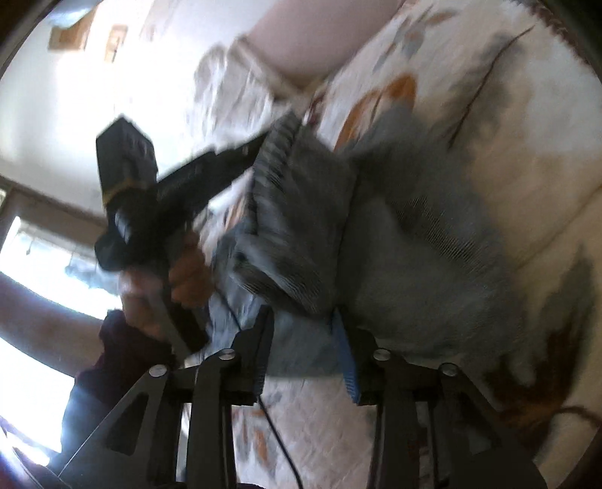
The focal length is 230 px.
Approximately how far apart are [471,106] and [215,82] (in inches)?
19.72

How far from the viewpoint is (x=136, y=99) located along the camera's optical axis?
23.16 inches

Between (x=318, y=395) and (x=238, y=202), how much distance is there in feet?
1.525

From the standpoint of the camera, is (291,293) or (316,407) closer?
(291,293)

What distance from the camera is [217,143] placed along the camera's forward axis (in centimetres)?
42.7

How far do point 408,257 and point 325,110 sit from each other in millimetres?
286

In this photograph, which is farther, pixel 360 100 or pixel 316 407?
pixel 360 100

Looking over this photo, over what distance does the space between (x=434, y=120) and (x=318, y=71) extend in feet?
1.104

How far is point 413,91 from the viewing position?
0.540 ft

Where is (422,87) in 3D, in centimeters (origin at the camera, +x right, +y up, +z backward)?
(11.8, 15.6, -15.6)

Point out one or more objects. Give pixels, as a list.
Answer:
- grey cloth [432, 256]
- bright window [38, 263]

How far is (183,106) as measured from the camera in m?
0.462

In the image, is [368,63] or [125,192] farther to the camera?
[368,63]

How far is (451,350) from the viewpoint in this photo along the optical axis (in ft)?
0.296

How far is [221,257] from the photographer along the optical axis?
0.342 metres

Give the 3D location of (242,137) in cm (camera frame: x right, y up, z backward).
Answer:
(-11.0, 22.0, -40.1)

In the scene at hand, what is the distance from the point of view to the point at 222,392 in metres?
0.060

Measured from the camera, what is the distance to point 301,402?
173 mm
